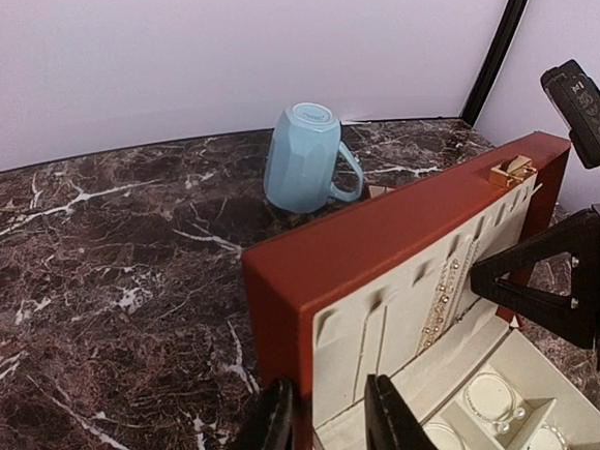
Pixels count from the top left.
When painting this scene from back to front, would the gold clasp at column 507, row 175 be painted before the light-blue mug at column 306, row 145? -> No
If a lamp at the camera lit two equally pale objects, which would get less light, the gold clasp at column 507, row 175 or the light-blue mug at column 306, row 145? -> The light-blue mug
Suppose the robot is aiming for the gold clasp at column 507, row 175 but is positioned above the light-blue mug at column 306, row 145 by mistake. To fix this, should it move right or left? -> Right
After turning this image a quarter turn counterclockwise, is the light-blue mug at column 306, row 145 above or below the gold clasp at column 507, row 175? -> Below
